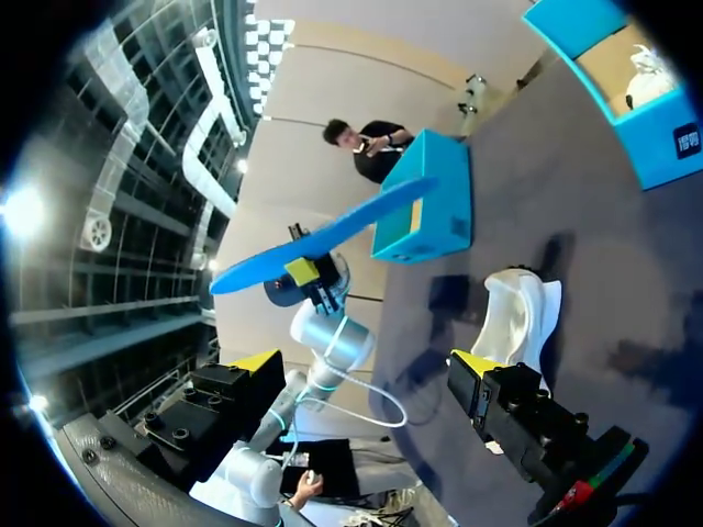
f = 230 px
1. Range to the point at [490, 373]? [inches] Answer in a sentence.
The point at [490, 373] is at a depth of 2.9 inches.
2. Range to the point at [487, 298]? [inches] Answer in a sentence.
The point at [487, 298] is at a depth of 16.5 inches.
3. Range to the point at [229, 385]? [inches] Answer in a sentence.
The point at [229, 385] is at a depth of 2.5 inches.
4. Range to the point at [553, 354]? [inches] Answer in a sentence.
The point at [553, 354] is at a depth of 9.5 inches.
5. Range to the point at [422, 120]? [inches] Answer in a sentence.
The point at [422, 120] is at a depth of 71.8 inches.
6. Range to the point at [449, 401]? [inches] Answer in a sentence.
The point at [449, 401] is at a depth of 17.7 inches.
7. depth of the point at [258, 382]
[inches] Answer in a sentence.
The range from the camera to the point at [258, 382] is 3.2 inches.
